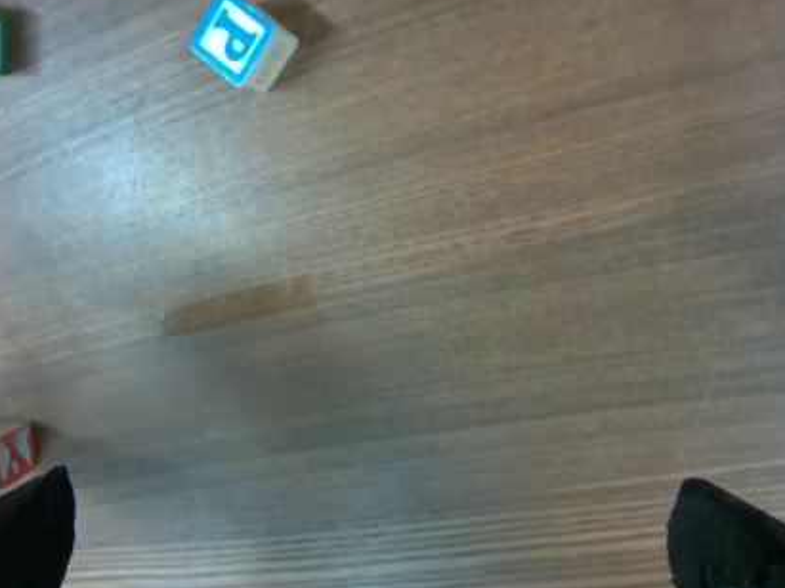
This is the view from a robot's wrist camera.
(1) Teleop here, how wide is the blue-framed cube near [245, 44] so I can set the jaws?
Solution: 3.8 centimeters.
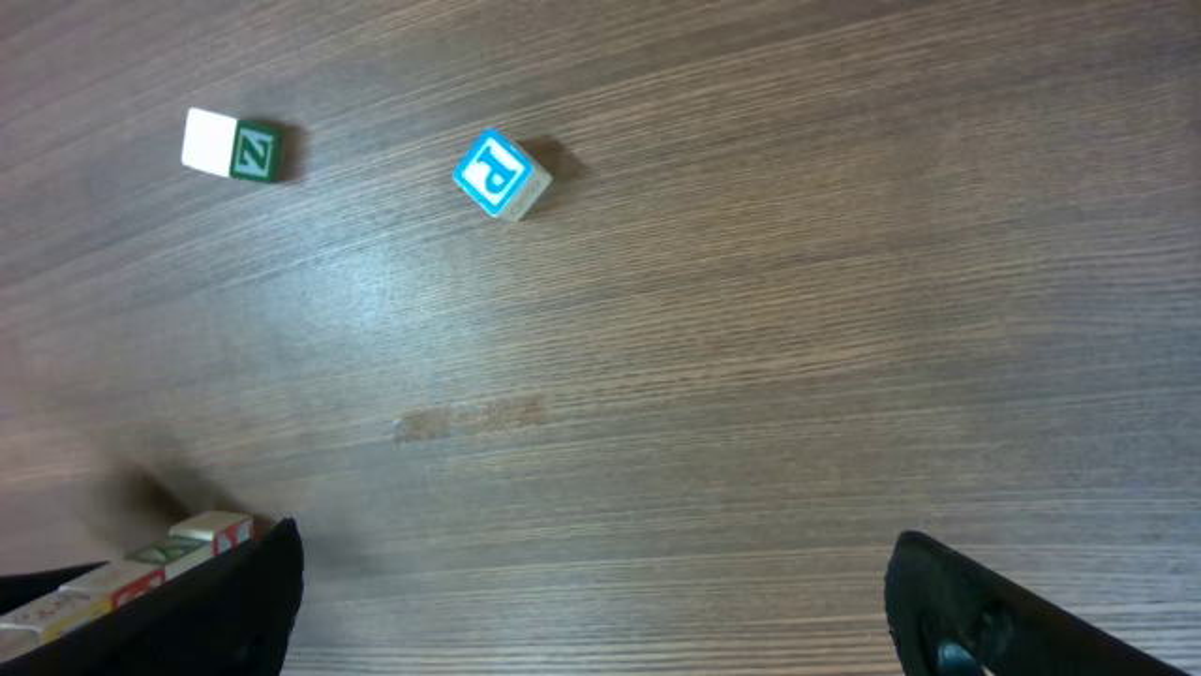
(2) Teleop here, how wide is the wooden letter cube near [501, 177] so I can set the jaws?
Solution: 3.7 centimeters.
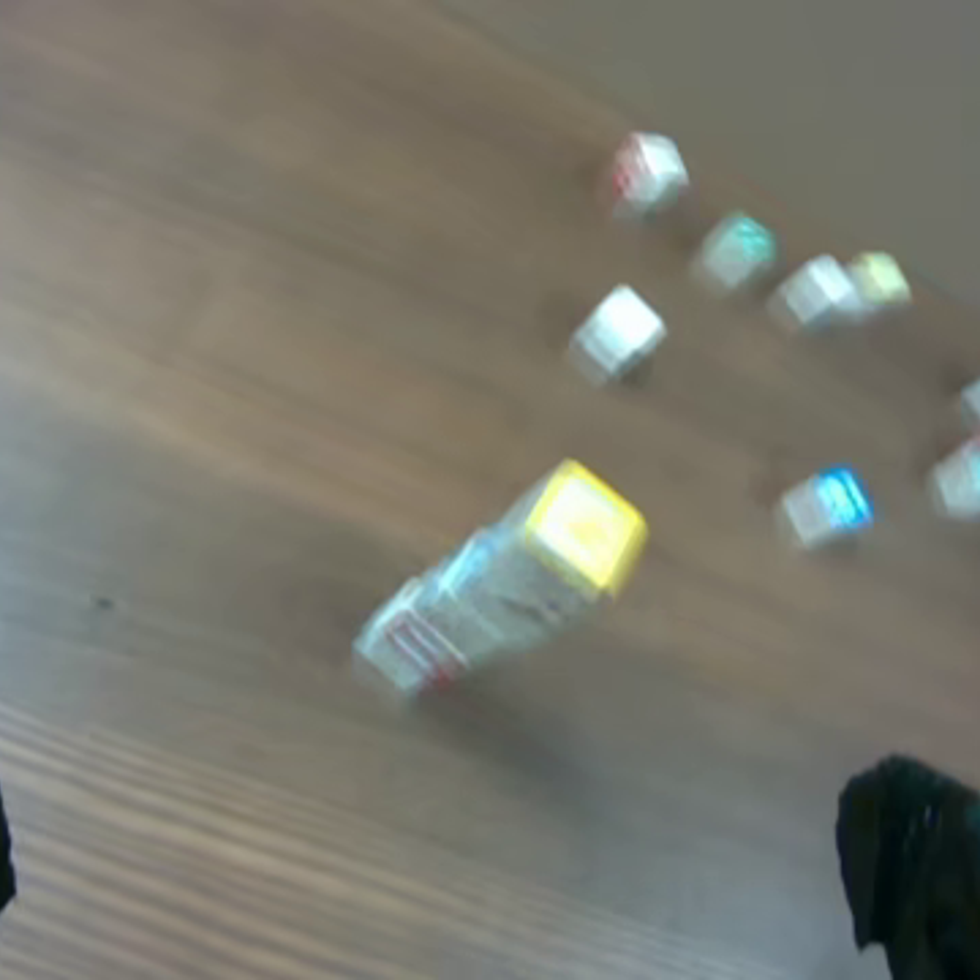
(3) Teleop here, how wide is the white cube near [616, 338] so I can set the jaws?
Solution: 3.6 centimeters.
